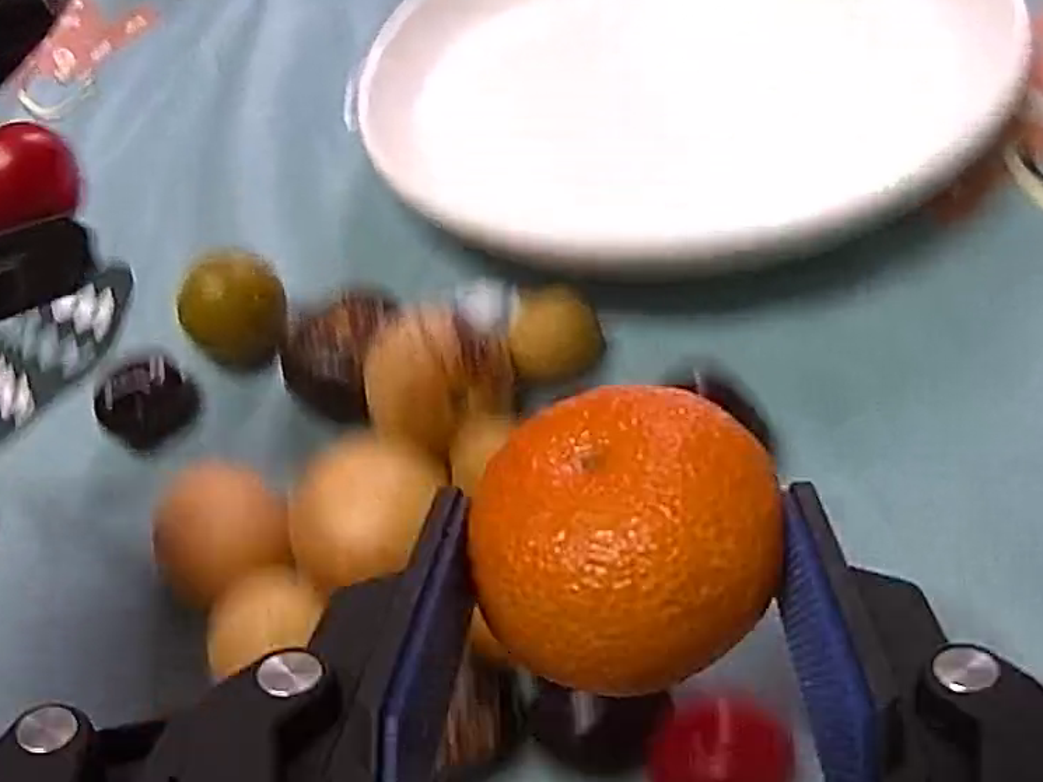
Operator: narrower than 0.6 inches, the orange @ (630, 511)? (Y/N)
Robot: N.
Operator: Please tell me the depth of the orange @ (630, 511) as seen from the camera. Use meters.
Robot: Maybe 0.098 meters.
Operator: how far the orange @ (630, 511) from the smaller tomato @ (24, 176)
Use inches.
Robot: 6.0 inches or so.
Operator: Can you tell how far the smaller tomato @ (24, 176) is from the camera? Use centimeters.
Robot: It's about 15.4 centimeters away.
